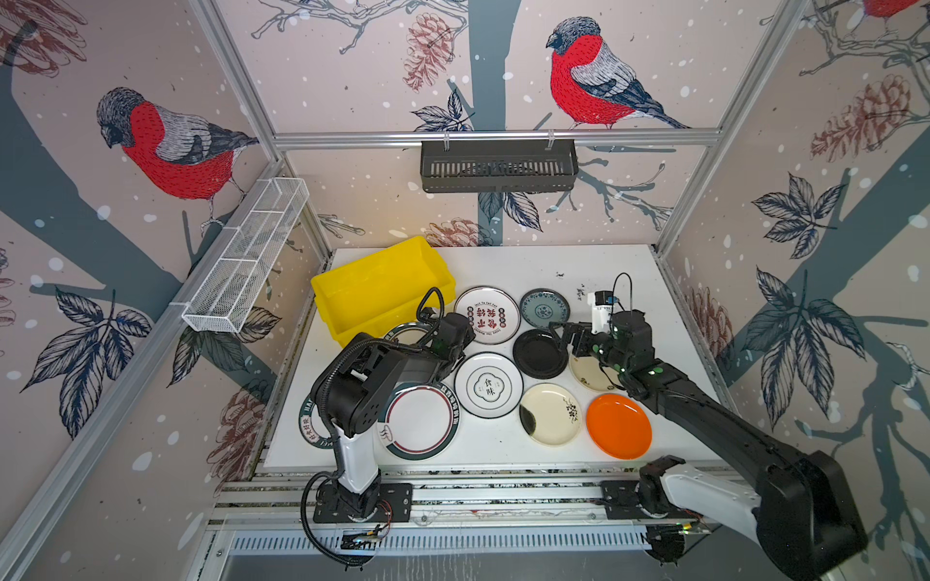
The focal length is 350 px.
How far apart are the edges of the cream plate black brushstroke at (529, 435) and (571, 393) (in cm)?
15.1
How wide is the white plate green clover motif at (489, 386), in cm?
18.1
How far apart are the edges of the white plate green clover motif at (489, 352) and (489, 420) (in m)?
0.172
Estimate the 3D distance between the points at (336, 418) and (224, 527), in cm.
50.3
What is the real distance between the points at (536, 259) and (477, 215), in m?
0.260
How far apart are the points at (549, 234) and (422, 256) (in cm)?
45.3
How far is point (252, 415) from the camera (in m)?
0.882
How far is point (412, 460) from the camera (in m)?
0.787
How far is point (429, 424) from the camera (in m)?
0.852
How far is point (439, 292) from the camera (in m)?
0.811
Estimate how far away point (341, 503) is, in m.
0.688
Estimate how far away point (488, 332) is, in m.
1.015
